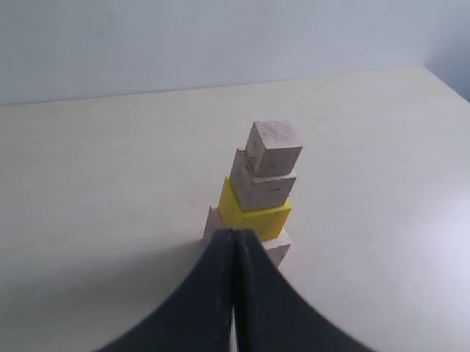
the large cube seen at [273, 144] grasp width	5.4 centimetres.
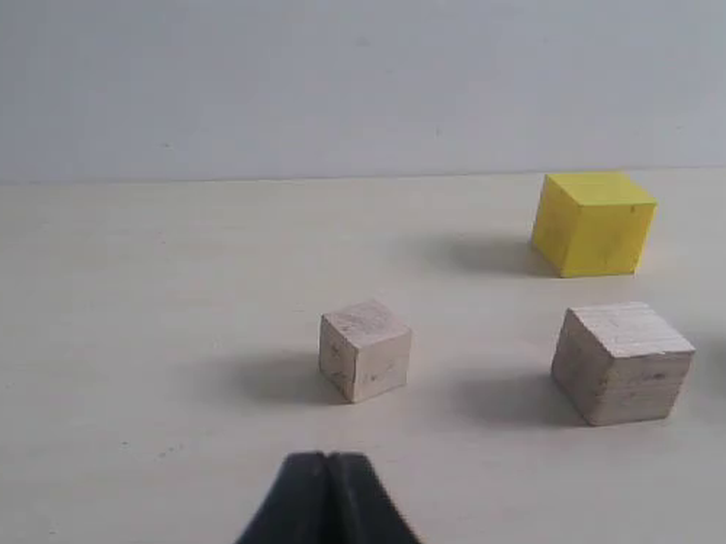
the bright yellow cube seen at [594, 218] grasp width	8.3 centimetres.
